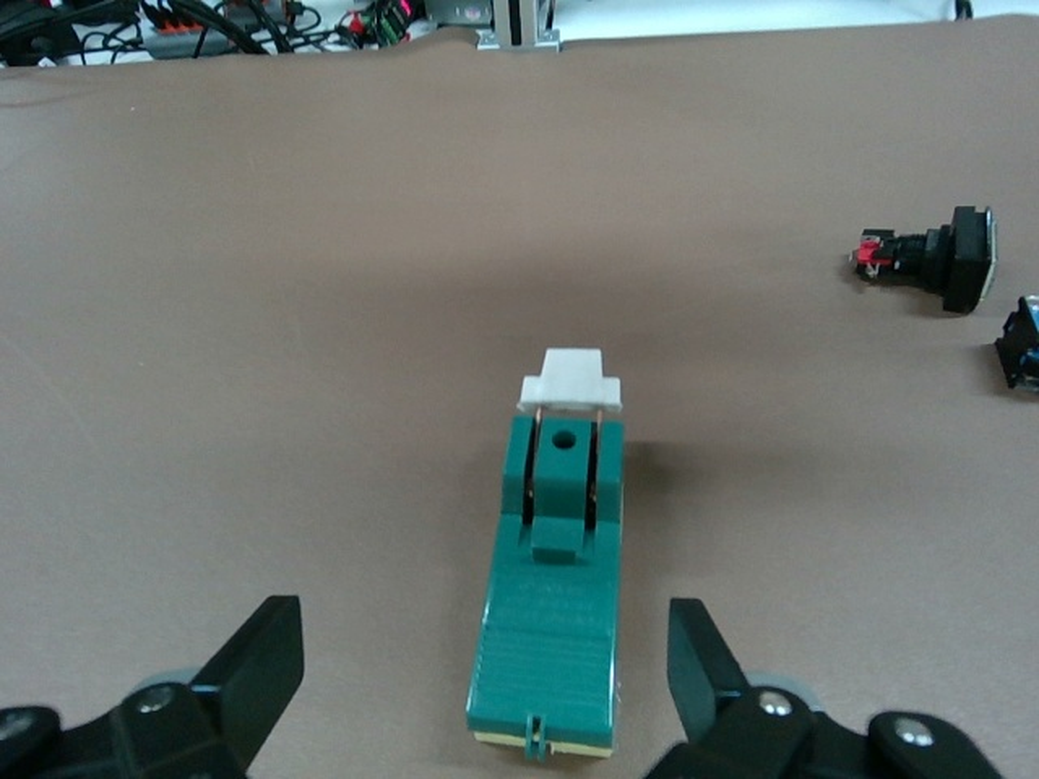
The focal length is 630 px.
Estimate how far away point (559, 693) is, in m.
0.182
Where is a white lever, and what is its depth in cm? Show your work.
Position in the image: (572, 380)
Edge pixels: (523, 379), (619, 379)
Size in the image = 619 - 523 = 96 px
True size ≈ 3.7 cm
Depth = focal length * true size / size in the image = 630 * 3.7 / 96 = 24.3 cm
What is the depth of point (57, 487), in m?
0.284
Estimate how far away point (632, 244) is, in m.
0.382
